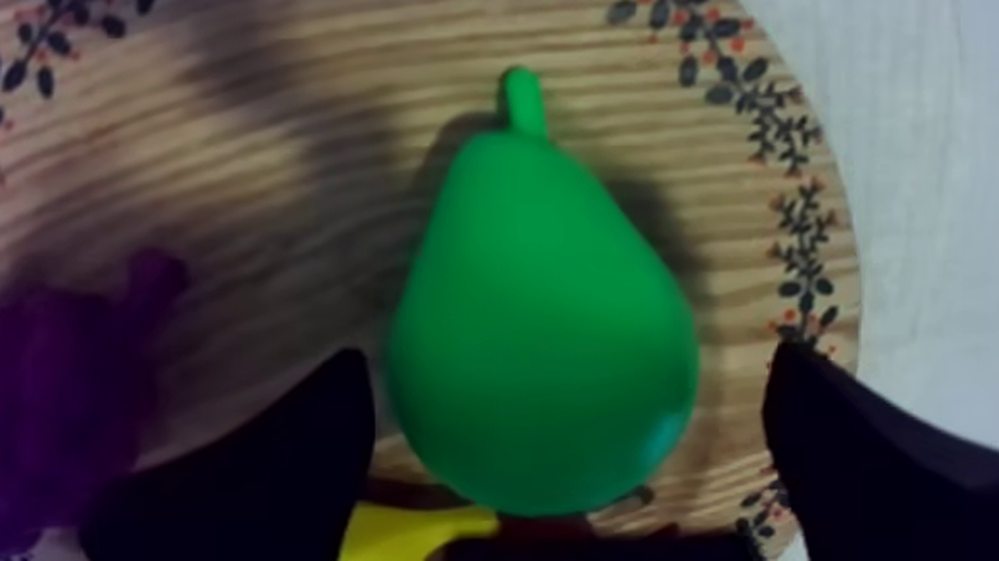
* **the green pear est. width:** 7 centimetres
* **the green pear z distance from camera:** 13 centimetres
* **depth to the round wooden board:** 14 centimetres
